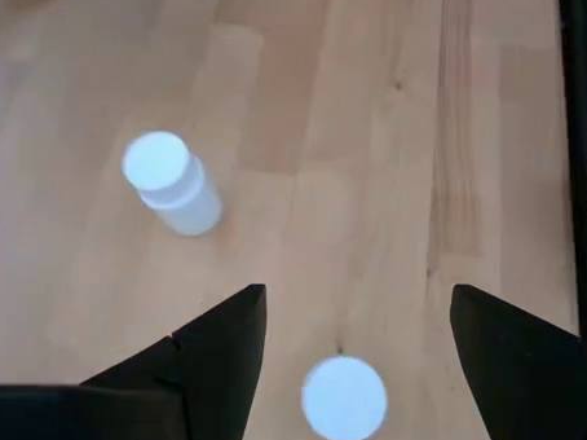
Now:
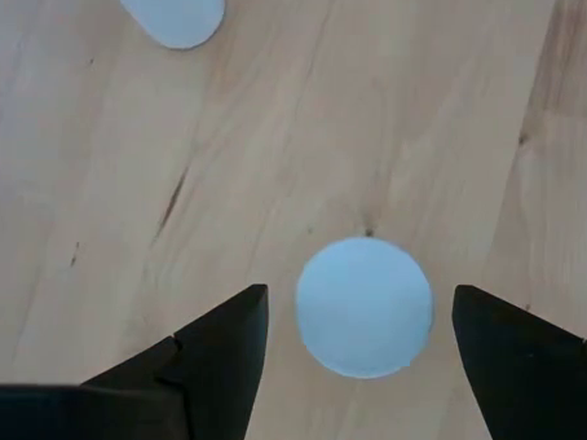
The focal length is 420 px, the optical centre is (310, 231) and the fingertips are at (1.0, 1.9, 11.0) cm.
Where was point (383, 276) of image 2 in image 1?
[355, 383]
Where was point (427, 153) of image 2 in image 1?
[368, 289]
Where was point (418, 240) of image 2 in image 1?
[373, 352]
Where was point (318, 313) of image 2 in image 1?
[322, 410]
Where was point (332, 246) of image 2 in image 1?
[322, 366]
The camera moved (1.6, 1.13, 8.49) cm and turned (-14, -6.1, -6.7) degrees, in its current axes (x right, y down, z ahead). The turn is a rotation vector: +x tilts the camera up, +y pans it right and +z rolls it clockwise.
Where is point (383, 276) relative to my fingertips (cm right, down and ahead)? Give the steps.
Match in image 1: (355, 383)
Lens distortion: small
Corrected for the turn = (355, 383) rotated by (14, 6.1, 6.7) degrees = (386, 282)
Shift in y = 282 − 276 = 6 px, too small to triangulate
Depth by eye ≈ 10.4 cm
Right of the camera = (x − centre x) × depth ÷ focal length = (383 − 310) × 10.4 ÷ 420 = 1.8 cm
Down from the camera = (y − centre y) × depth ÷ focal length = (276 − 231) × 10.4 ÷ 420 = 1.1 cm
Offset = (right, down, depth) − fingertips = (1.8, 1.1, 10.4) − (1.0, 1.9, 11.0) = (0.8, -0.8, -0.6) cm
Between the fingers? yes
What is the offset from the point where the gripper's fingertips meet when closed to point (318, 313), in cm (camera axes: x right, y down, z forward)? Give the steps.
Match in image 1: (322, 410)
Lens distortion: small
Corrected for the turn = (322, 410) rotated by (14, 6.1, 6.7) degrees = (351, 302)
Shift in x = 351 − 318 = 33 px
Pixels from centre = 351 − 310 = 41 px
Depth = (focal length × move right − pixels from centre × move ahead) ÷ shift = (420 × 1.6 − 41 × 8.49) ÷ 33 = (672 − 348.09) ÷ 33 = 323.91 ÷ 33 = 9.8 cm
Right of the camera = (x − centre x) × depth ÷ focal length = (318 − 310) × 9.8 ÷ 420 = 0.2 cm
Down from the camera = (y − centre y) × depth ÷ focal length = (313 − 231) × 9.8 ÷ 420 = 1.9 cm
Offset = (right, down, depth) − fingertips = (0.2, 1.9, 9.8) − (1.0, 1.9, 11.0) = (-0.8, 0.0, -1.2) cm
Between the fingers? yes
